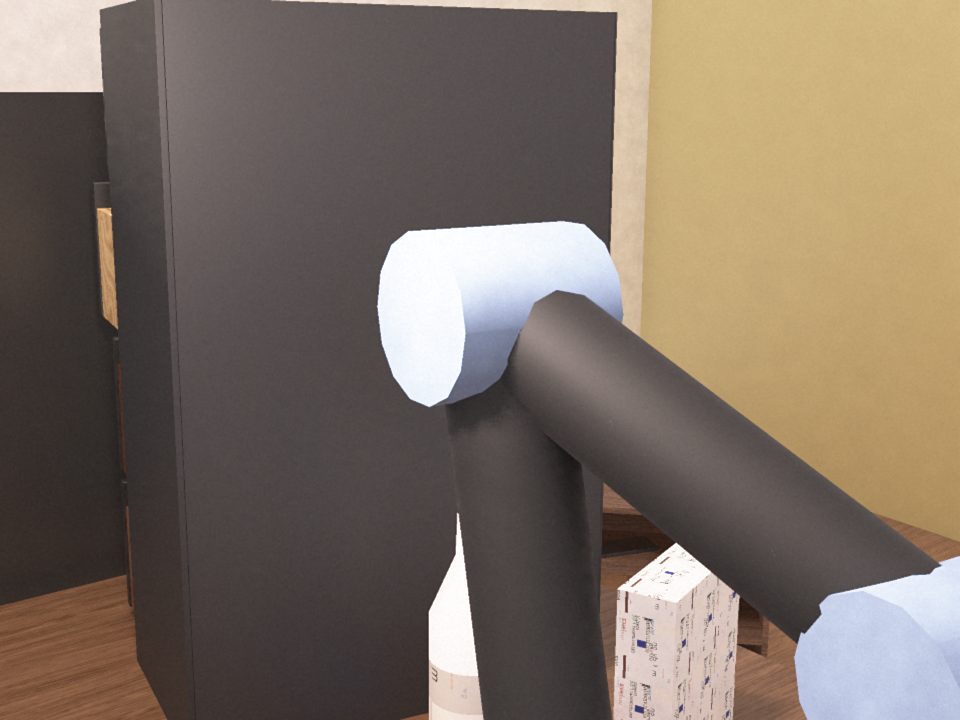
the camera and the spot at pixel (321,271) more than 50 cm apart?
[A] Yes [B] No
-> [A] Yes
How much deeper does the spot at pixel (380,0) sit in the image than the spot at pixel (104,271)?
[A] 84.2 cm [B] 128.7 cm [C] 300.4 cm [D] 196.6 cm
-> [C] 300.4 cm
depth from camera for the spot at pixel (246,592)
[A] 54.9 cm [B] 112.7 cm
-> [B] 112.7 cm
Range to the spot at pixel (28,118)?
[A] 90.6 cm [B] 56.5 cm [C] 145.1 cm
-> [C] 145.1 cm
Judging from the image, how far is the spot at pixel (309,606) from the spot at pixel (321,271)?
[A] 9.2 cm [B] 31.3 cm [C] 17.0 cm
-> [B] 31.3 cm
